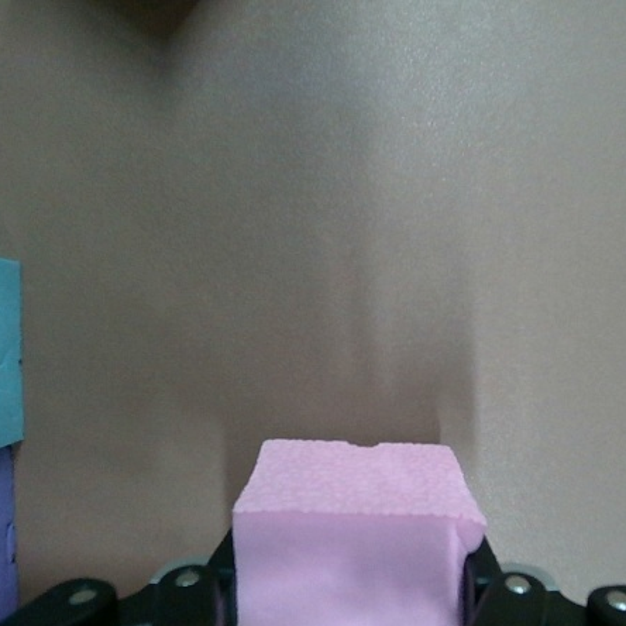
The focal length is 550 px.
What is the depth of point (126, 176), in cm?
17.6
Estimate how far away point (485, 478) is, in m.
0.19
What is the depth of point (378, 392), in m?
0.18
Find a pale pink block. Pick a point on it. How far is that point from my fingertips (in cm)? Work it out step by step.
Where the fingertips would meet: at (360, 551), depth ≈ 16.4 cm
Pale pink block: at (354, 536), depth ≈ 12.4 cm
Forward = object depth - fingertip depth = 12.4 - 16.4 = -4.0 cm
Right of the fingertips ≈ 0.1 cm
Down from the fingertips ≈ -1.9 cm
Total distance = √(forward² + right² + down²) = √((-4.0)² + 0.1² + (-1.9)²) = 4.4 cm
